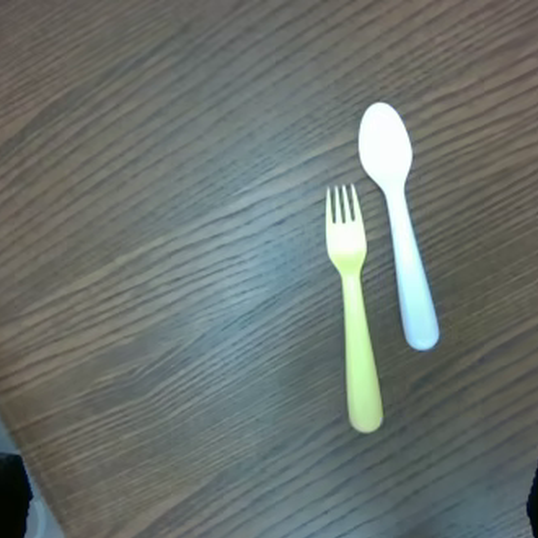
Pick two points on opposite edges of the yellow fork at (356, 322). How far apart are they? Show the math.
Real span ~ 16.2 cm
Opposite edges: (339, 188), (370, 430)
Apparent span = sqrt((370 - 339)**2 + (430 - 188)**2) = 244 px
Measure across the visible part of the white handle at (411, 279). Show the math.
Real span ~ 10.3 cm
Opposite edges: (396, 192), (424, 349)
Apparent span = sqrt((424 - 396)**2 + (349 - 192)**2) = 159 px
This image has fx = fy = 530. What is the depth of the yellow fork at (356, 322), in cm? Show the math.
Depth = focal length * real span / apparent span = 530 * 16.2 / 244 = 35.2 cm
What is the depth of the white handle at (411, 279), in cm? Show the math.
Depth = focal length * real span / apparent span = 530 * 10.3 / 159 = 34.3 cm
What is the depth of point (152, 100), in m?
0.363
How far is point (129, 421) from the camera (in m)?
0.367
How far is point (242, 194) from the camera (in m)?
0.359
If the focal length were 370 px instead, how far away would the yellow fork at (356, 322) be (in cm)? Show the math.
Depth = focal length * real span / apparent span = 370 * 16.2 / 244 = 24.6 cm
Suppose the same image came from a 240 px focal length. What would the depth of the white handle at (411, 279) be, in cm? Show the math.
Depth = focal length * real span / apparent span = 240 * 10.3 / 159 = 15.5 cm
